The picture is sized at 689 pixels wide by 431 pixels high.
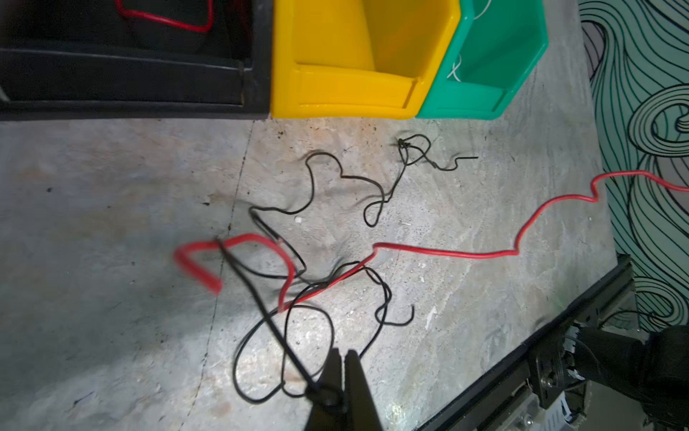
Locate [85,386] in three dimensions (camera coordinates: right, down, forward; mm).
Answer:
(-131, 79, 124)

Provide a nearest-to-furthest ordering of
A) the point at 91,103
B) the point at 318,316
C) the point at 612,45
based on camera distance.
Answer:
the point at 91,103 < the point at 318,316 < the point at 612,45

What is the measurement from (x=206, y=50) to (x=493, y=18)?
26.1 cm

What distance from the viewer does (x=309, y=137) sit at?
188mm

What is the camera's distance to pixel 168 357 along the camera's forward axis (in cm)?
14.0

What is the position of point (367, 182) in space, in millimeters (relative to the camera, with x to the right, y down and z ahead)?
(24, -32, 210)

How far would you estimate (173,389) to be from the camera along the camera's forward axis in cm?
14.0

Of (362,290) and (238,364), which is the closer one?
(238,364)

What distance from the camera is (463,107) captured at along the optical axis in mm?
220

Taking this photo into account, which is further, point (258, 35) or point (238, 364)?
point (238, 364)

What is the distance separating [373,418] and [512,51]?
0.983 ft

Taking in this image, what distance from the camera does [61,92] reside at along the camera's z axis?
0.333 feet

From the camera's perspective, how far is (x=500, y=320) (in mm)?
285

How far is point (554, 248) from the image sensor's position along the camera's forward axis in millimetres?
354

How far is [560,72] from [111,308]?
0.62 m

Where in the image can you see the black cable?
[261,302]

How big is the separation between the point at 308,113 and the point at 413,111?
91mm

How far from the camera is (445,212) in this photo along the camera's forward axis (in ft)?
0.83
